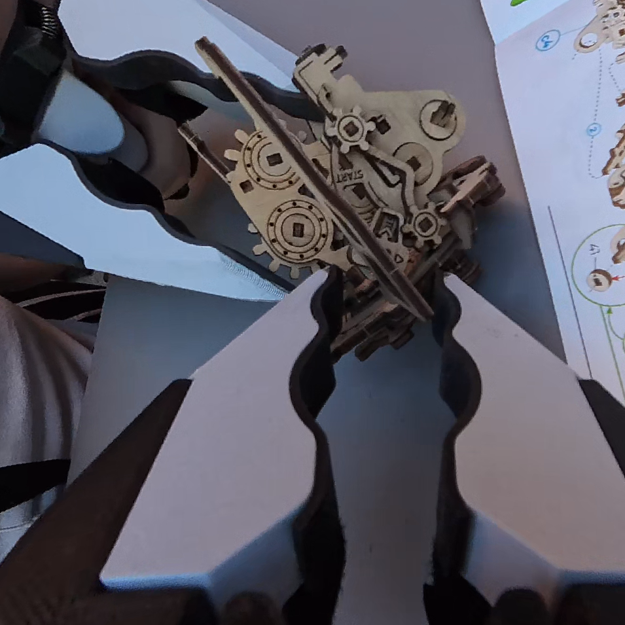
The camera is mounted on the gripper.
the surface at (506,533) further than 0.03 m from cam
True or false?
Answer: true
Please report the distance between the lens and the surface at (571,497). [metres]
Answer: about 0.067 m
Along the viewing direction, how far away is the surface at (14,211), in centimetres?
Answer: about 17.7 cm
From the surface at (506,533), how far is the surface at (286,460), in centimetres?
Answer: about 3.3 cm
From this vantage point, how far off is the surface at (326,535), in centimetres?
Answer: about 16.9 cm
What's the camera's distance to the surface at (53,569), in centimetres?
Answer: about 7.0 cm
